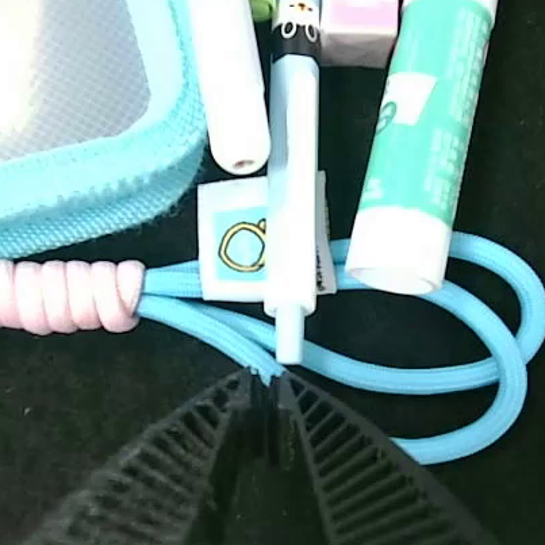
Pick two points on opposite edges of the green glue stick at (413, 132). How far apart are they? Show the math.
True span ~ 1.9 cm
Opposite edges: (377, 125), (469, 143)
Apparent span = sqrt((469 - 377)**2 + (143 - 125)**2) = 94 px
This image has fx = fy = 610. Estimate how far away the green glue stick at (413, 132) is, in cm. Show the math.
Distance = focal length * true span / apparent span = 610 * 1.9 / 94 = 12.3 cm
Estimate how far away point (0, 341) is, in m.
0.14
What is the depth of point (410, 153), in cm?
12.5
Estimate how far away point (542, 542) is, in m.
0.14
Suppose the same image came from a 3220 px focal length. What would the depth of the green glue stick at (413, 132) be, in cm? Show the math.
Distance = focal length * true span / apparent span = 3220 * 1.9 / 94 = 65.1 cm
